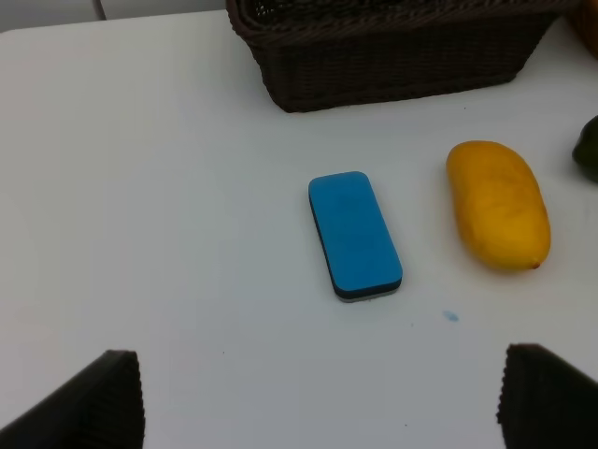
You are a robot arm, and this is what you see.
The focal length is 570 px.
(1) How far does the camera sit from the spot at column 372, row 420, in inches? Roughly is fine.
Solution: 14
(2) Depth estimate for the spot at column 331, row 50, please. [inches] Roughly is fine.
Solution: 18
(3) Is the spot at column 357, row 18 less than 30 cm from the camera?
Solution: No.
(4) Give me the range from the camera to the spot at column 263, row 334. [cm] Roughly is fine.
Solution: 39
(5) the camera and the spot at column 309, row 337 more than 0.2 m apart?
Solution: Yes.
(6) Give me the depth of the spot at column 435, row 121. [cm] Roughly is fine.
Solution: 50
